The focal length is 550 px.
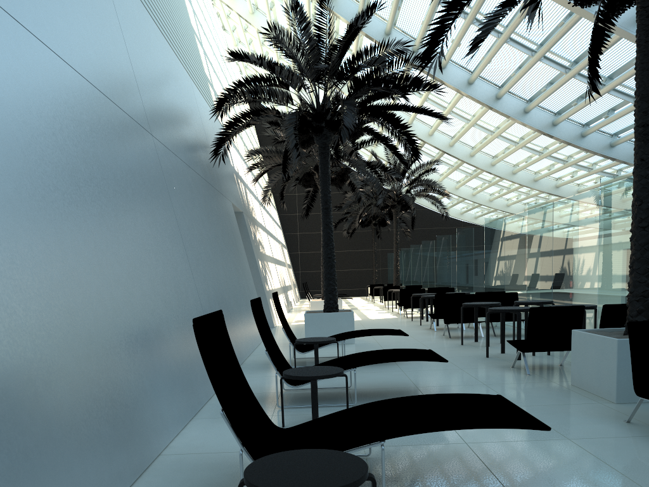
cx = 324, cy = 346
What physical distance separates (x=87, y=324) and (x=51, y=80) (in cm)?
198

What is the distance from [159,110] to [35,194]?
493 cm

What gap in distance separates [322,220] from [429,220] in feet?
84.3

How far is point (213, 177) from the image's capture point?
37.2 ft

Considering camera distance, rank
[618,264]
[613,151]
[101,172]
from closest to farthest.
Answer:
[101,172]
[618,264]
[613,151]

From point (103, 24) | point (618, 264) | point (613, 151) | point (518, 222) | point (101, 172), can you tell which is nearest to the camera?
point (101, 172)

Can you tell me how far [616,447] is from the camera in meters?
4.17

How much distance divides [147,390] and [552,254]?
354 inches

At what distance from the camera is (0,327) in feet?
8.99

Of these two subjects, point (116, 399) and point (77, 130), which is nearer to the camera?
point (116, 399)

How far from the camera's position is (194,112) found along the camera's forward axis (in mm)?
11063

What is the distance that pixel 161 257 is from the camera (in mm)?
5923

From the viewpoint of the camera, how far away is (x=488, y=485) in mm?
3524

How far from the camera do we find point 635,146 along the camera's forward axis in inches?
228

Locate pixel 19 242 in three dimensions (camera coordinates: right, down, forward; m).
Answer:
(-1.72, -0.59, 3.12)

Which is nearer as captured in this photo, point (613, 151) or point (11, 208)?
point (11, 208)

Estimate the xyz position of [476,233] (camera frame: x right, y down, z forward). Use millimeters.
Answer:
(4439, -3294, 16159)

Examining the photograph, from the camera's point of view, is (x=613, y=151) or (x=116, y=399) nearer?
(x=116, y=399)

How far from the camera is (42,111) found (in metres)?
3.88

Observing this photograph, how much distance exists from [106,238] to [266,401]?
2.52 m

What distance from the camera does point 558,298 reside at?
1075 centimetres

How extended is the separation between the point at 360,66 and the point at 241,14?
15.4 m

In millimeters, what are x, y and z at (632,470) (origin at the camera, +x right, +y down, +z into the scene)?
(2055, 829, 3682)
